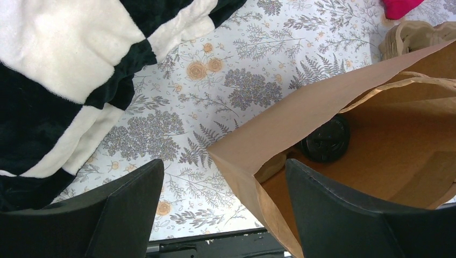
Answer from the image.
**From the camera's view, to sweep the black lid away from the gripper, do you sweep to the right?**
yes

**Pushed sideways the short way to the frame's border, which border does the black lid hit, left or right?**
right

